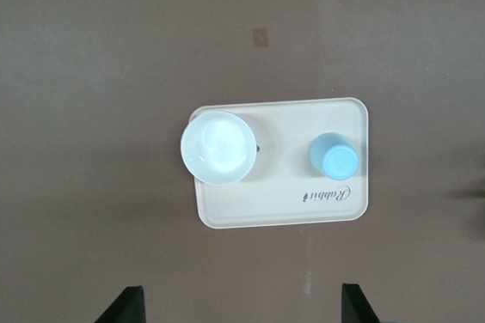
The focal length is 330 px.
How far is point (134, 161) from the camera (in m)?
0.58
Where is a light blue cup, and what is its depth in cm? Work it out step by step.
Pixel: (333, 155)
Edge pixels: (319, 171), (349, 142)
Span in the image = √((349 - 319)² + (171 - 142)²) = 42 px
Physical span ≈ 6.3 cm
Depth = focal length × physical span / span in the image = 330 × 6.3 / 42 = 49.5 cm
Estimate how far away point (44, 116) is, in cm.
56.4
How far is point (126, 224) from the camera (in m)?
0.61
